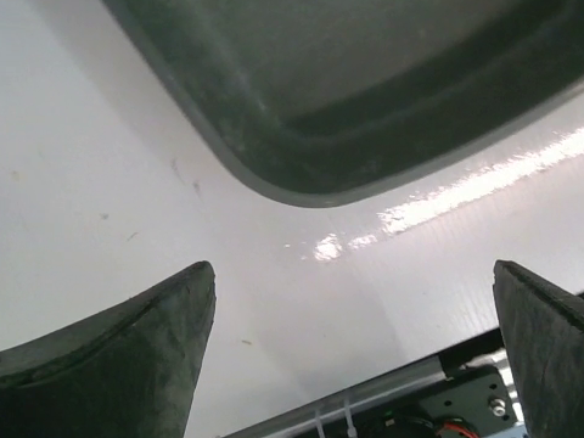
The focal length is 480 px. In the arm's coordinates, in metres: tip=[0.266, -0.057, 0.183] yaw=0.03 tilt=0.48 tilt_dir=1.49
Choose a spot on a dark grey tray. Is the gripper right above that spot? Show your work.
Dark grey tray: pixel (341, 55)
Going straight down, the gripper lands at: (341, 150)
Offset right in the picture ≈ 0.002 m
Offset up in the picture ≈ 0.053 m
Picture right, in the arm's axes = (cos(yaw), sin(yaw)) = (cos(0.03), sin(0.03)) = (1.000, 0.030)
Picture up, in the arm's axes = (-sin(yaw), cos(yaw)) = (-0.030, 1.000)
Move = offset right × picture right + offset up × picture up = 0.002 × (1.000, 0.030) + 0.053 × (-0.030, 1.000) = (0.000, 0.053) m
Target = tip + move = (0.266, -0.057) + (0.000, 0.053) = (0.266, -0.004) m
Distance to move = √(0.000² + 0.053²) = 0.053 m
Lined up (within 0.02 m)? 0.053 ≥ 0.02, so no
